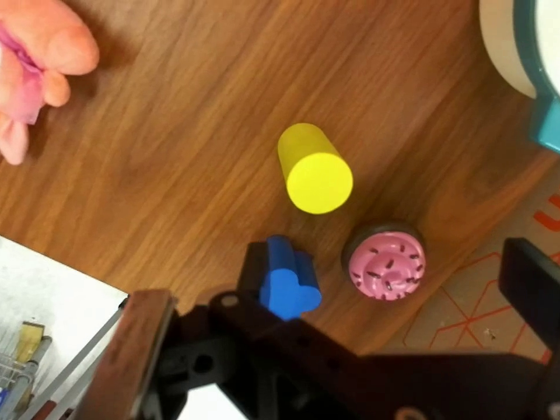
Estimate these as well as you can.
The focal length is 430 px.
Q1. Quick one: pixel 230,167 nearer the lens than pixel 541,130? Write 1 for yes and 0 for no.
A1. 0

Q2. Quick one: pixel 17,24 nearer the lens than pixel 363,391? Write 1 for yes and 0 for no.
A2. 0

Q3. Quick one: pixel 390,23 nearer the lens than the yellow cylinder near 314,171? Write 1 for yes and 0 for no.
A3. 0

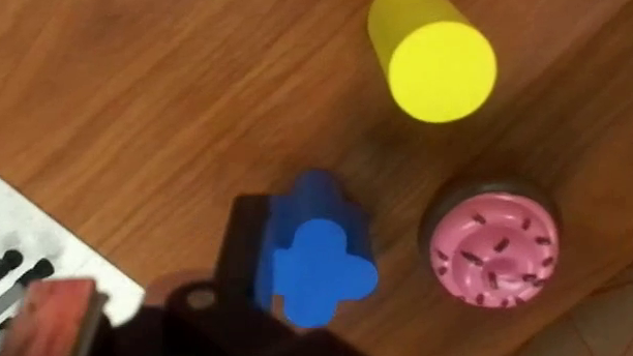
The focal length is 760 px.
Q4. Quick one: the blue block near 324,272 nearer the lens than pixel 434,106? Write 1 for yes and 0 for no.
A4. 0

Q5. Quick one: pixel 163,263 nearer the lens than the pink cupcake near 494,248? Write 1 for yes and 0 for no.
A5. 0

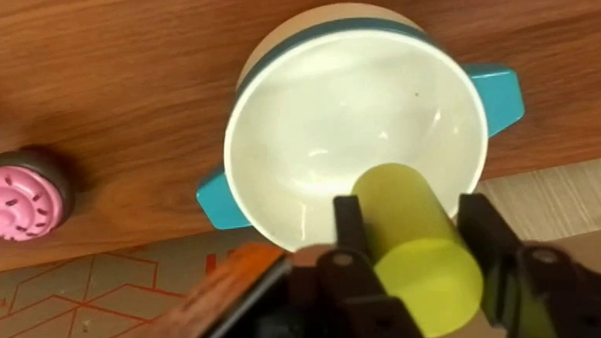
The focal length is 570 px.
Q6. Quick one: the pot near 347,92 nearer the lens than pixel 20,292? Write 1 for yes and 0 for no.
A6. 1

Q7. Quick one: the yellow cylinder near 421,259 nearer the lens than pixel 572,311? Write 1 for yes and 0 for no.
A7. 0

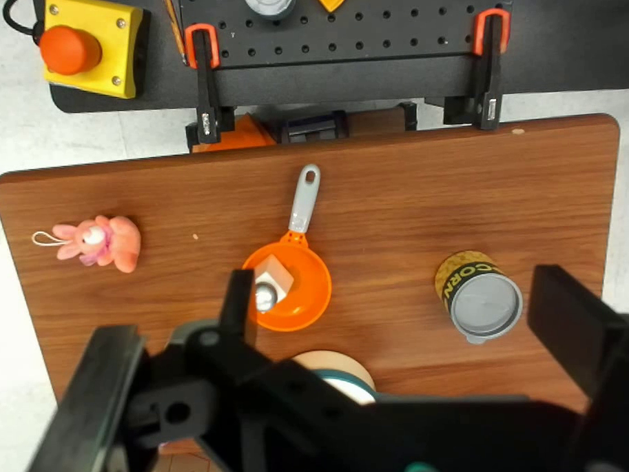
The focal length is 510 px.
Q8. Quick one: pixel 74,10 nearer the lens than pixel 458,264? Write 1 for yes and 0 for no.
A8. 1

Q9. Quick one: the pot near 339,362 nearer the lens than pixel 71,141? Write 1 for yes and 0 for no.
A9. 1

